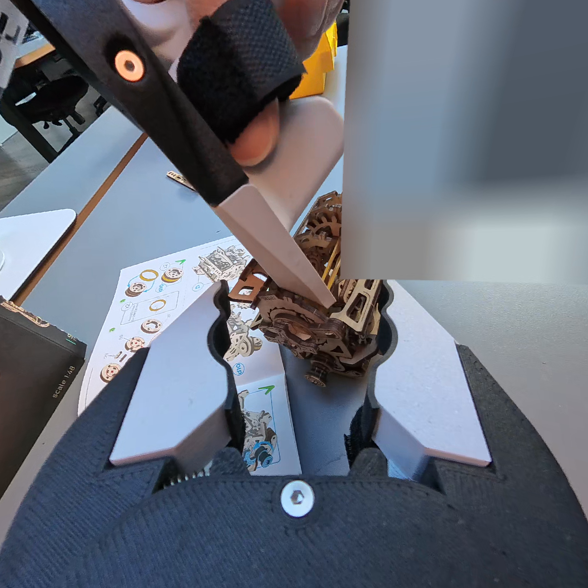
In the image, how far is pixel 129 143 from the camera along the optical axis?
19.18 inches

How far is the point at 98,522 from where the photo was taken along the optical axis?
51 millimetres

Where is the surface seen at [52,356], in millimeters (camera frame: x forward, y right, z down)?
(201, -167, 44)

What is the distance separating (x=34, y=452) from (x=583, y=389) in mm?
327

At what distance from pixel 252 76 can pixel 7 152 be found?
486.1 centimetres

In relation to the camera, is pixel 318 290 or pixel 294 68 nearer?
pixel 294 68

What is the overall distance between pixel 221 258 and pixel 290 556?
239 millimetres

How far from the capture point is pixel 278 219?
105 millimetres

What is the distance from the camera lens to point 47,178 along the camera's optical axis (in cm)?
47.1

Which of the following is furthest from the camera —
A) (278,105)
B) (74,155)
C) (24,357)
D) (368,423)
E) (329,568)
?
(74,155)

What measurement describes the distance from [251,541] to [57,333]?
0.23m

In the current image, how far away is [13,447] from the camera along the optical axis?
179 millimetres

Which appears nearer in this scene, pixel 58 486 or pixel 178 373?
pixel 58 486

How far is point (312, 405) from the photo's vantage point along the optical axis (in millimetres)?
163

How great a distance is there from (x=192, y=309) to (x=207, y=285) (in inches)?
5.36

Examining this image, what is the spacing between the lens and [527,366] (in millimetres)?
148

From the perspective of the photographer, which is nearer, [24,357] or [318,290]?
[318,290]

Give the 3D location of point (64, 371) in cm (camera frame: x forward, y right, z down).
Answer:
(20.9, -16.6, 5.7)

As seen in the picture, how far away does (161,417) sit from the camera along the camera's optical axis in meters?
0.07

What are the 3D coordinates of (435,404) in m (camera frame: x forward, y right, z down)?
(0.068, 0.036, 0.028)

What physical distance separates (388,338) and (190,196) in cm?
31.6

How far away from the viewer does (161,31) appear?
91mm

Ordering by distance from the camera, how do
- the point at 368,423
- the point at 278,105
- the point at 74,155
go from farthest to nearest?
1. the point at 74,155
2. the point at 278,105
3. the point at 368,423
